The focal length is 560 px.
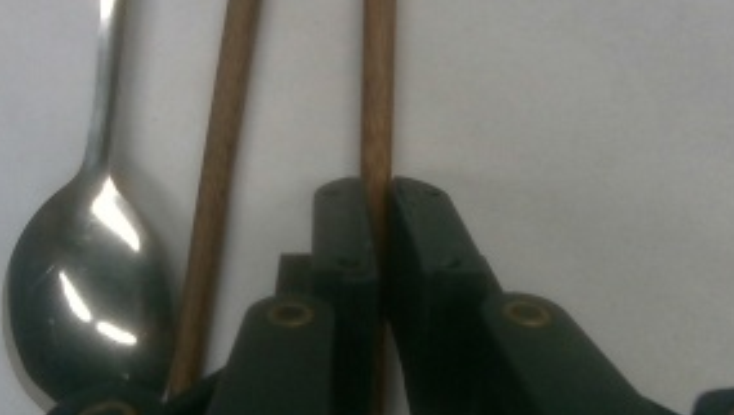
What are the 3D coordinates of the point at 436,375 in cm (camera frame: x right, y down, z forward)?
(0.9, 2.2, 7.5)

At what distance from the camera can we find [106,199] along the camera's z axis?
111 mm

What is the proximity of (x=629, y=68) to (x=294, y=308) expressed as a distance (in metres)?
0.084

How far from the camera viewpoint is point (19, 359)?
113 millimetres

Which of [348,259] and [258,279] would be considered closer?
[348,259]

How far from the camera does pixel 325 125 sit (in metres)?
0.113

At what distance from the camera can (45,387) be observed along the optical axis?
11.1cm

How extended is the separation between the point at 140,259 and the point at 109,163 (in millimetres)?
22

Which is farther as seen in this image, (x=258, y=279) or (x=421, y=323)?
(x=258, y=279)

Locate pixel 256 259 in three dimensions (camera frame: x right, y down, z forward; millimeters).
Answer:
(-23, 11, 114)

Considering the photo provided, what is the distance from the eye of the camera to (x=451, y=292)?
2.80 inches

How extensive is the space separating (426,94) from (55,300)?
8.5 cm

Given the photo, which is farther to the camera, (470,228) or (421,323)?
(470,228)

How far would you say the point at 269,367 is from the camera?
0.186 feet

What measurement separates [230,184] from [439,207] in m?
0.048

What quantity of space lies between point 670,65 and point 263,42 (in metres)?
0.080

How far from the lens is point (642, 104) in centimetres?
11.2

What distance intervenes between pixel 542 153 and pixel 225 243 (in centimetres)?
6.6

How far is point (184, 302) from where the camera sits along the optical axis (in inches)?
4.38

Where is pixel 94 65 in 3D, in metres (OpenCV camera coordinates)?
(-0.058, -0.030, 0.114)

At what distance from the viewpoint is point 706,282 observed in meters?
0.112
